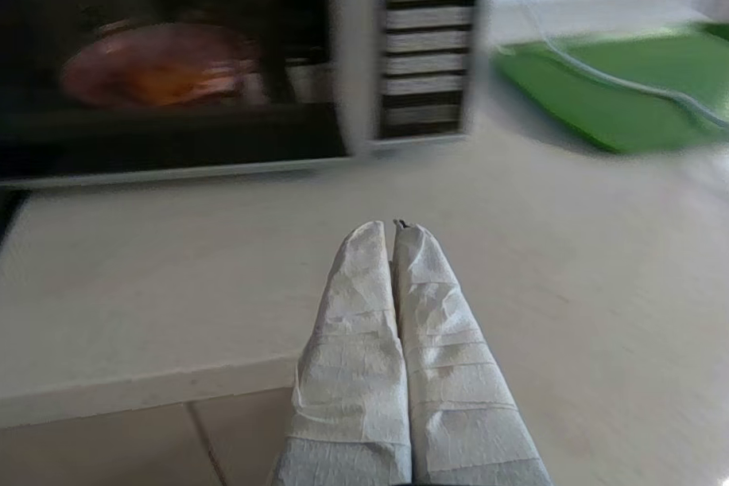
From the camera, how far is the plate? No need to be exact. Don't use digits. forty-two centimetres
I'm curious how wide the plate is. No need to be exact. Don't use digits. seven centimetres
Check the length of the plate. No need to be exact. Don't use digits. sixteen centimetres
